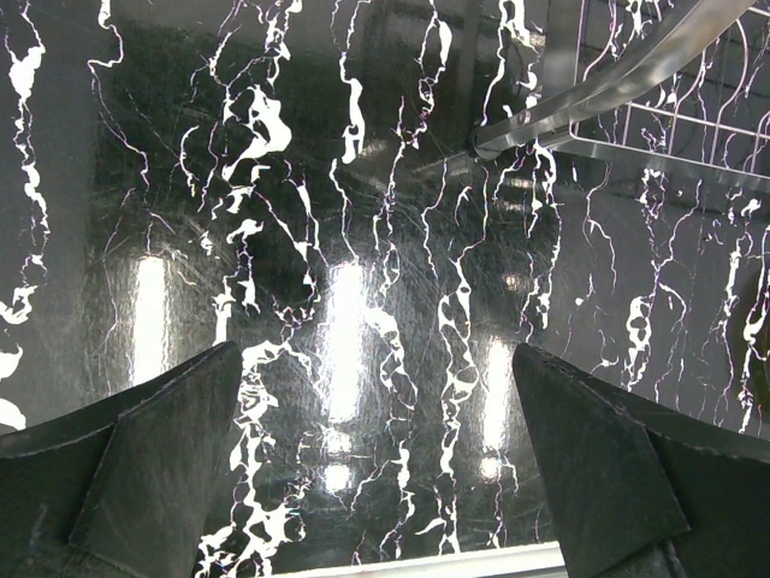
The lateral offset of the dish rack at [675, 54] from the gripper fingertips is 11 centimeters to the right.
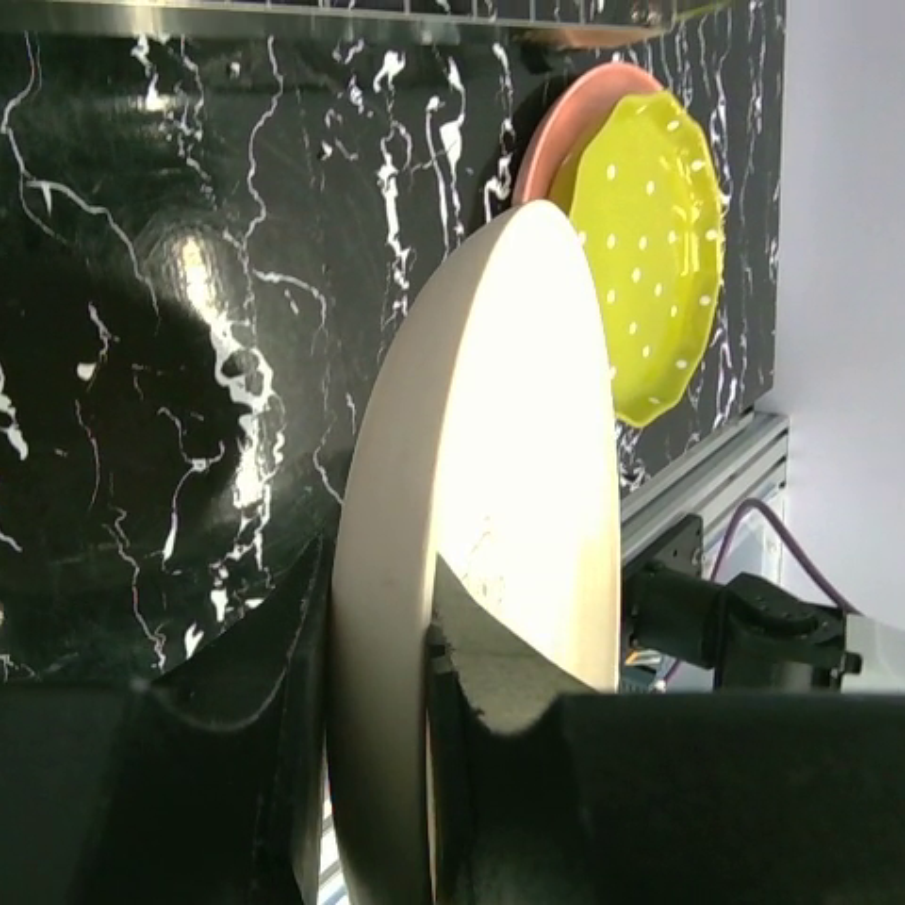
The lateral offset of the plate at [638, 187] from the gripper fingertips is 15 centimeters to the right.
